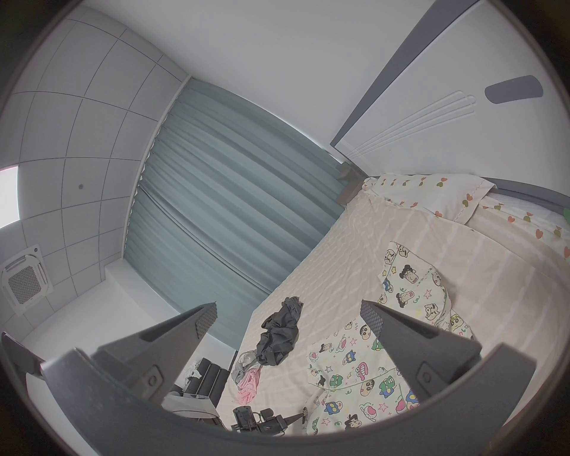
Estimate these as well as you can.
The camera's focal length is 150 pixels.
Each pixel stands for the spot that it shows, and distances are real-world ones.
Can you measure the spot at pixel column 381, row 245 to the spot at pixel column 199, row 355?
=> A straight line from the spot at pixel column 381, row 245 to the spot at pixel column 199, row 355 would be 298.4 cm long.
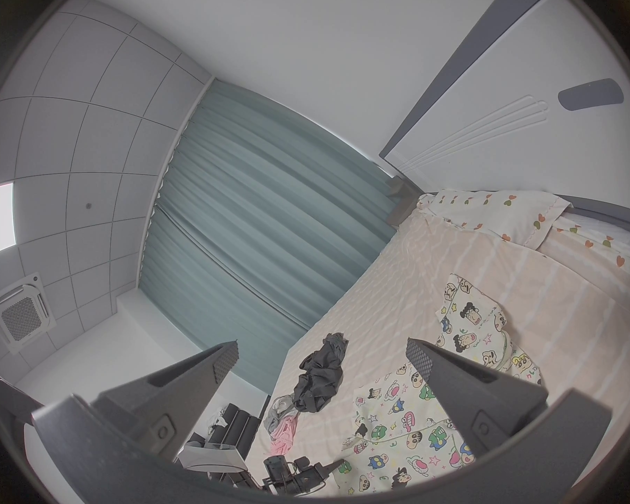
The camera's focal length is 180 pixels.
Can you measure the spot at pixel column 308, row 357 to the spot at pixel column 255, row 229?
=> A straight line from the spot at pixel column 308, row 357 to the spot at pixel column 255, row 229 would be 126.3 cm long.
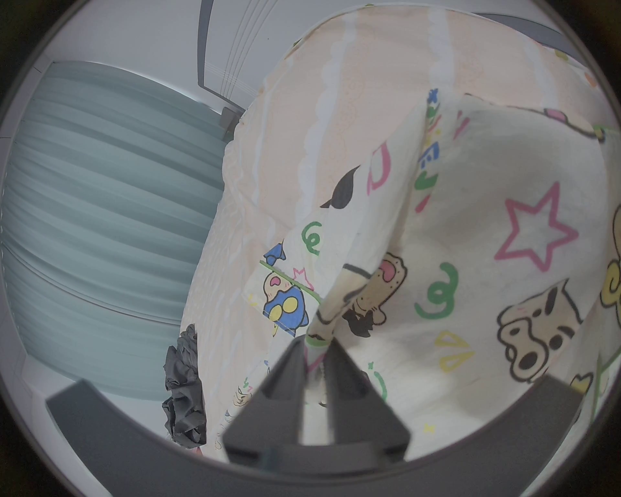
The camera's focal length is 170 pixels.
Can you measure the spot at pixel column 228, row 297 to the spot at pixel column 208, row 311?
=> A straight line from the spot at pixel column 228, row 297 to the spot at pixel column 208, row 311 would be 21.0 cm long.
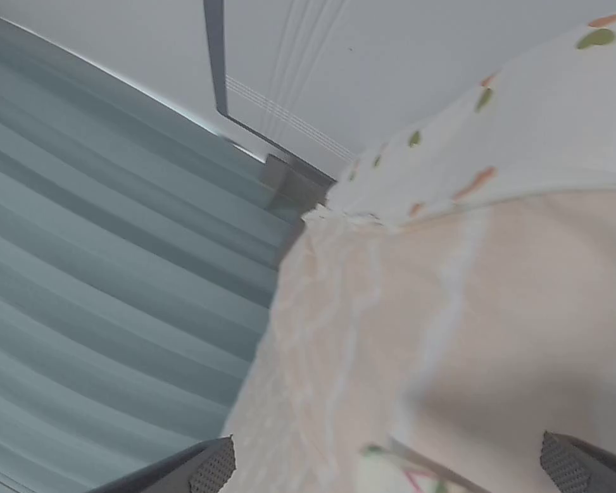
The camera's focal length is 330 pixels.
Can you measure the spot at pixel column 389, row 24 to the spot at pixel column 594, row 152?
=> A straight line from the spot at pixel column 389, row 24 to the spot at pixel column 594, row 152 would be 31.5 cm long.
